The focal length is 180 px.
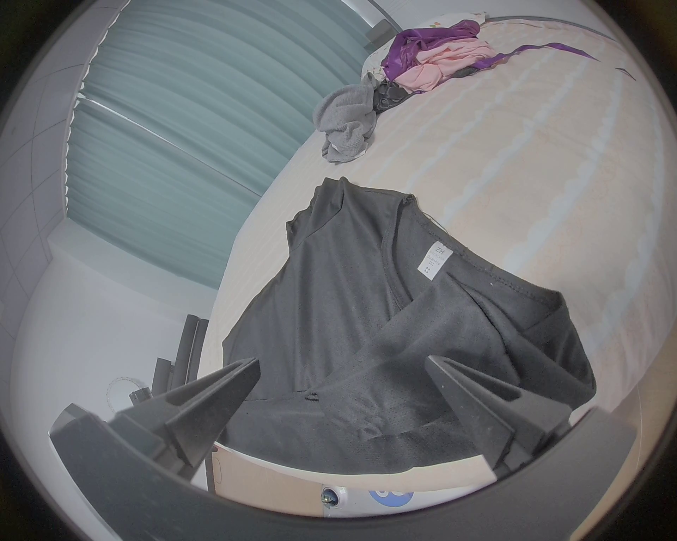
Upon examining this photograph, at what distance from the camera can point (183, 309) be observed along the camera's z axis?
190.7 cm

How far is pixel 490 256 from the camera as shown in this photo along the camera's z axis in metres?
0.11

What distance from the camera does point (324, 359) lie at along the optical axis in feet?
0.62

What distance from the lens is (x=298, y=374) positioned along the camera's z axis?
20.2cm

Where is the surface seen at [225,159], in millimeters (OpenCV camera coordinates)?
(-956, -939, 1248)

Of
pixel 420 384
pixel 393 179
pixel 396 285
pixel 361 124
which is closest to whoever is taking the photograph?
pixel 420 384

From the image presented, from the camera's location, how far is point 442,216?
0.16 m

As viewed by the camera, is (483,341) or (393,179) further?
(393,179)

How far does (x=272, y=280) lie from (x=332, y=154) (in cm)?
31.9

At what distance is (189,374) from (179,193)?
6.172 ft

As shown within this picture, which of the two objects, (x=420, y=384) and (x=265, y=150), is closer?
(x=420, y=384)

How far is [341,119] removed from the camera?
1.039 ft

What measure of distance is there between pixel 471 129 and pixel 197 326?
8.971ft

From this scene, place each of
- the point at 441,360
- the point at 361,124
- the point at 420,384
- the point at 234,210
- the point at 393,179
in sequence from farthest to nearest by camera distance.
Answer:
the point at 234,210, the point at 361,124, the point at 393,179, the point at 420,384, the point at 441,360

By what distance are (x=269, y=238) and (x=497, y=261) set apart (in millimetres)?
555

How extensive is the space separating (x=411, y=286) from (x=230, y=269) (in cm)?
102.8

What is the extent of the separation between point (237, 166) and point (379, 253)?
1.69 m

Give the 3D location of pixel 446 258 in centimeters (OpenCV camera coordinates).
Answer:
(9.2, -1.0, 14.0)

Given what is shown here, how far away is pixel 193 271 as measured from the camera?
2.02 meters

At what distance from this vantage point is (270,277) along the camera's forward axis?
1.332 feet

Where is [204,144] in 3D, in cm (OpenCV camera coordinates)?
(-110.2, -103.9, 109.9)

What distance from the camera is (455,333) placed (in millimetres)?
110
